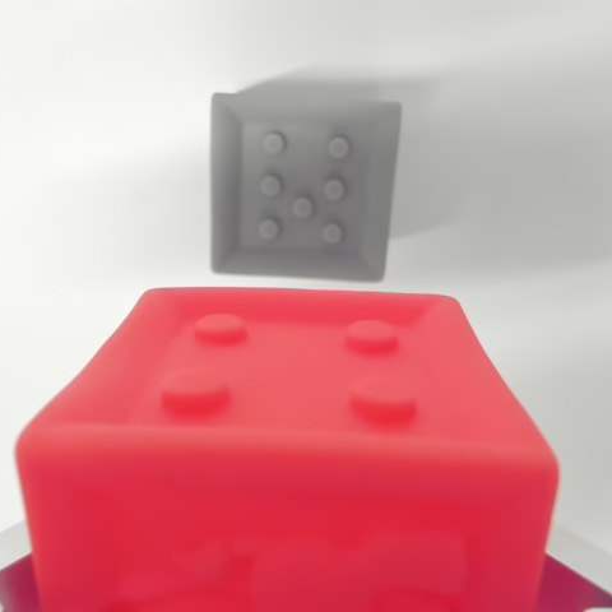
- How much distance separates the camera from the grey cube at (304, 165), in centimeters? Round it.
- 19cm, roughly.
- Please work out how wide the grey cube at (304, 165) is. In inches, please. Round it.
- About 2in, judging by the image.
